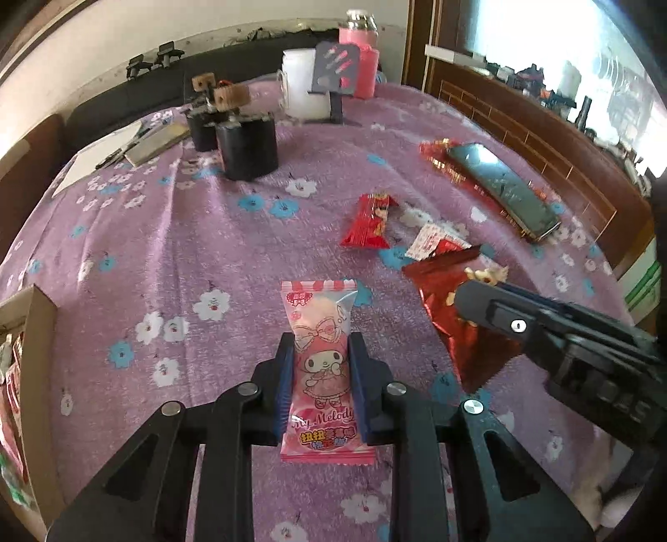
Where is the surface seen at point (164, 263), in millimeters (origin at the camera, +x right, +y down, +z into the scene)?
(-120, -8, 170)

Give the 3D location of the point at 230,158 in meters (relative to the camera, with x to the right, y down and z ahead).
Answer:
(-0.084, -0.107, 0.211)

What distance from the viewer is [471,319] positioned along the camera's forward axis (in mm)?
102

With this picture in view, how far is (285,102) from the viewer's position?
312 mm

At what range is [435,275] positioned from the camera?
12.8 cm

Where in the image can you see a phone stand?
(334, 79)

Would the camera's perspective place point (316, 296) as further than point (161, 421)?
Yes

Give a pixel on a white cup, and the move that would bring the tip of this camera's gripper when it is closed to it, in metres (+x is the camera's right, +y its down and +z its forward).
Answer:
[300,90], offset (-0.027, -0.281, 0.150)

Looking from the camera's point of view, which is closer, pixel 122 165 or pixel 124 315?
pixel 124 315

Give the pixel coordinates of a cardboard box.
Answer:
(38, 375)

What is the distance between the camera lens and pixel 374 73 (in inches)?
14.07

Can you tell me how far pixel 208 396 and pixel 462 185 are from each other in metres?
0.286

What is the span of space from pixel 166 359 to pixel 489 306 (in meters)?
0.175

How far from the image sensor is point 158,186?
234mm

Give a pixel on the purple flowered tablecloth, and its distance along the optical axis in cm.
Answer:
[167,250], 17.6 cm

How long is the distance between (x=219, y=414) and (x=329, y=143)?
0.271 metres

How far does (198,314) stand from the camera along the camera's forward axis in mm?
150

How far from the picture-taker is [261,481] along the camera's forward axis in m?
0.095

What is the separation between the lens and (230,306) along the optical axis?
0.507ft

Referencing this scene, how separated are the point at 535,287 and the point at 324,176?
0.216 m
